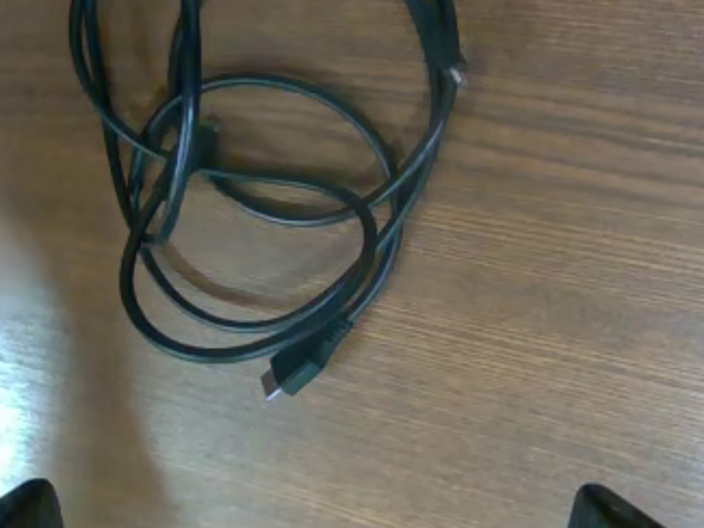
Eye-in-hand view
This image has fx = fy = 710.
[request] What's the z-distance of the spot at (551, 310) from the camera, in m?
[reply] It's about 0.293 m away.
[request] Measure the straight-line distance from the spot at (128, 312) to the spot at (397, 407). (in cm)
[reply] They're about 13.6 cm apart.
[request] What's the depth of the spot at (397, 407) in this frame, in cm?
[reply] Somewhere near 32.1 cm.
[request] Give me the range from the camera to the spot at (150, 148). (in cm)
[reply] 32.2 cm or so.
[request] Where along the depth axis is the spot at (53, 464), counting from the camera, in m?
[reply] Estimated at 0.389 m.
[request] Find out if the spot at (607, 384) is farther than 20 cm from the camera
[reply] yes
